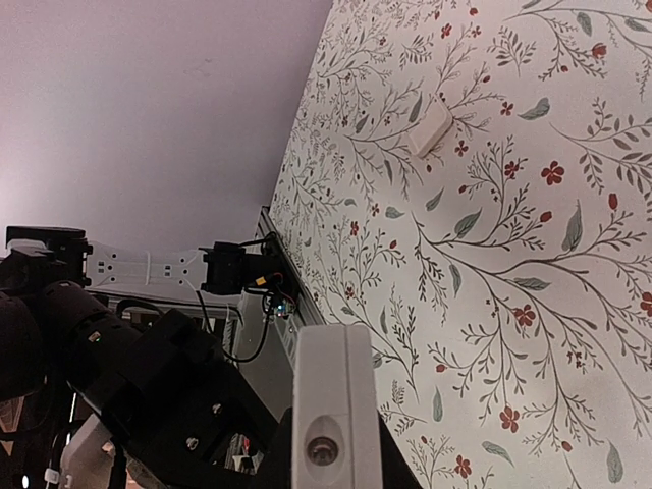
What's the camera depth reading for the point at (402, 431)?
about 29.2 cm

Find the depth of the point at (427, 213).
about 30.5 cm

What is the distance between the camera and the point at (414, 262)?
about 31.5 cm

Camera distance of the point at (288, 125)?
about 72.4 cm

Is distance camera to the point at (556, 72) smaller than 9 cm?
no

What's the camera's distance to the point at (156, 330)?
about 14.2 cm

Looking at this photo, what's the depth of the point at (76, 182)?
about 61.0 cm

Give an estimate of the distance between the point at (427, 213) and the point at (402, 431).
about 20.6 cm

